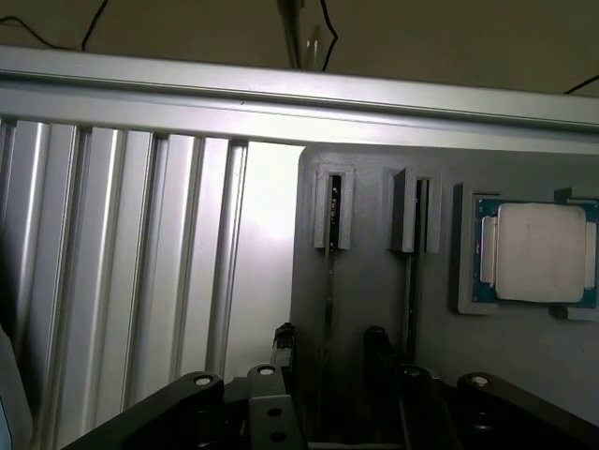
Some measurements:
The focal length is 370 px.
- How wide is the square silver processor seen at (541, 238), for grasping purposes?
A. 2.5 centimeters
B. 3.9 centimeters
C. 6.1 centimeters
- B
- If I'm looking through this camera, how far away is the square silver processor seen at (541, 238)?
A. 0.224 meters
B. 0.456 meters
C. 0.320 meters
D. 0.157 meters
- D
